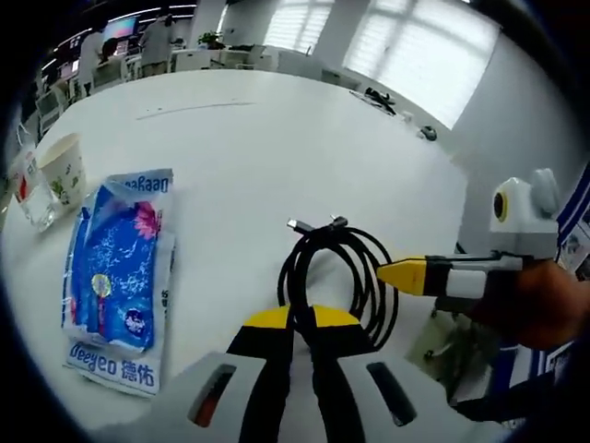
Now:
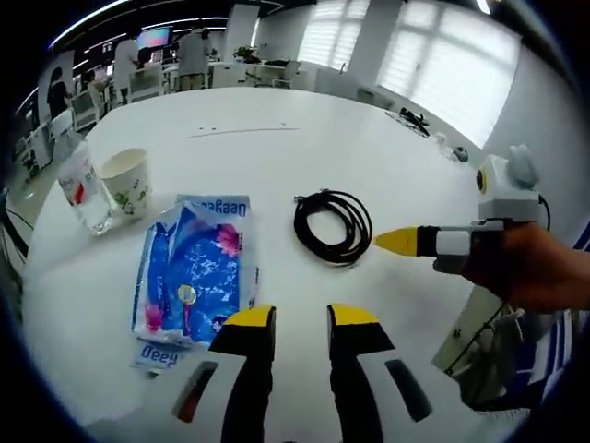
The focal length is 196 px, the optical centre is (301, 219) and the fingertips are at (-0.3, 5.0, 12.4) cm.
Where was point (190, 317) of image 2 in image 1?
[104, 312]
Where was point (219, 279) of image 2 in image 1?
[133, 266]
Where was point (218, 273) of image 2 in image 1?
[133, 259]
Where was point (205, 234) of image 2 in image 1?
[123, 216]
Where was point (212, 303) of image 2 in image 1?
[125, 294]
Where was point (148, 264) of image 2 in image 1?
[73, 254]
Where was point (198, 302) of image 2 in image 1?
[113, 294]
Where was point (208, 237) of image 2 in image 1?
[127, 218]
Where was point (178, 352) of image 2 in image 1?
[97, 351]
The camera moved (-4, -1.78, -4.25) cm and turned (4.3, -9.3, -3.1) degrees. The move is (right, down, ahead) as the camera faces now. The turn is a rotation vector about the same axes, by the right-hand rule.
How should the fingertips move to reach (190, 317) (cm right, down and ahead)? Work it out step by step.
Match in image 1: (104, 312)
Lens distortion: too large to triangulate
Depth by eye ≈ 13.4 cm
Right of the camera ≈ -9.7 cm
Down from the camera ≈ 8.5 cm
Offset = (right, down, depth) − fingertips = (-9.7, 8.5, 13.4) − (-0.3, 5.0, 12.4) = (-9.4, 3.5, 1.0) cm
Would closing now pinch that exact spot? no
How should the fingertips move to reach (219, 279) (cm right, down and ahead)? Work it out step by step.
Match in image 1: (133, 266)
Lens distortion: too large to triangulate
Depth by eye ≈ 17.2 cm
Right of the camera ≈ -7.9 cm
Down from the camera ≈ 5.8 cm
Offset = (right, down, depth) − fingertips = (-7.9, 5.8, 17.2) − (-0.3, 5.0, 12.4) = (-7.6, 0.8, 4.8) cm
Would closing now pinch that exact spot? no
